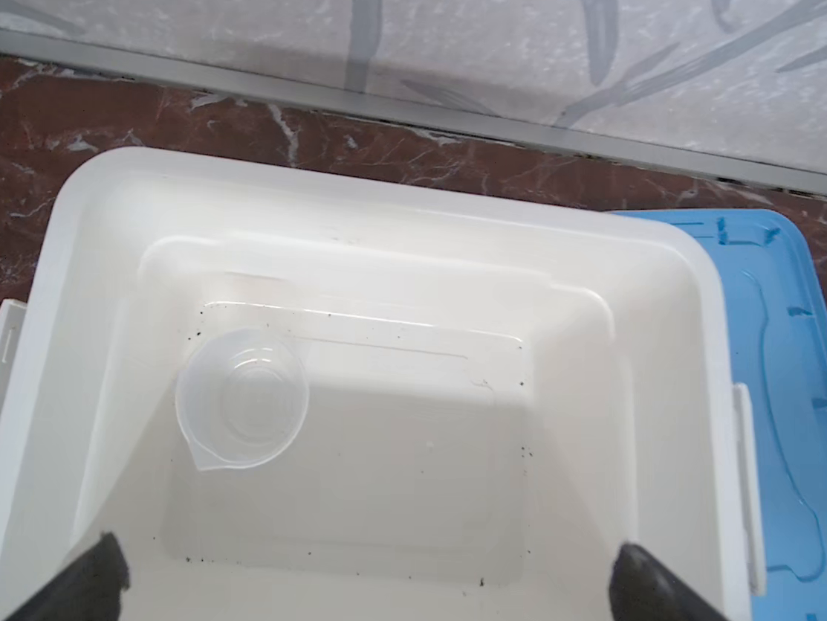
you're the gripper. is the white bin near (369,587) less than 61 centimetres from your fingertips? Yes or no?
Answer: yes
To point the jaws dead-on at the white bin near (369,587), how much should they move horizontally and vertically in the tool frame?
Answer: right by 0.7 centimetres; down by 25.3 centimetres
